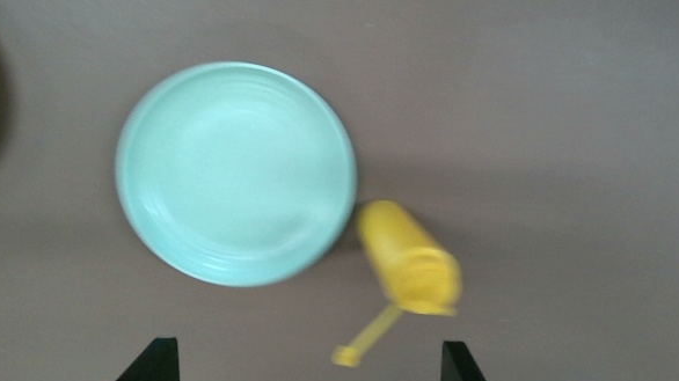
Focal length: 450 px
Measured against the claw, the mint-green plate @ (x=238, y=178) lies left.
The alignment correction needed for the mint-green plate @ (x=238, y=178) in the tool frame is 8.4 cm left and 3.9 cm up.
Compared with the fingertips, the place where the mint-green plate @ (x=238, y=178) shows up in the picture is higher.
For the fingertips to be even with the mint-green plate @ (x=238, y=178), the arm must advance 25.2 cm.
